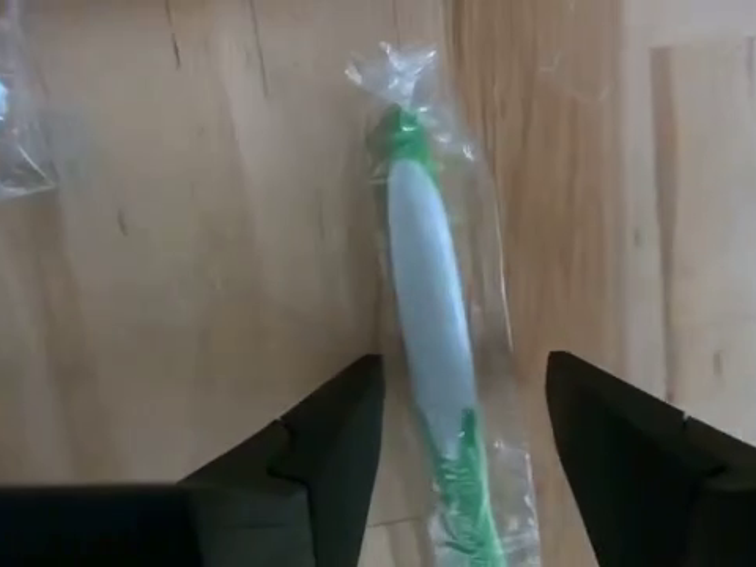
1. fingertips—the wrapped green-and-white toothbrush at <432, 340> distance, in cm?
1.4 centimeters
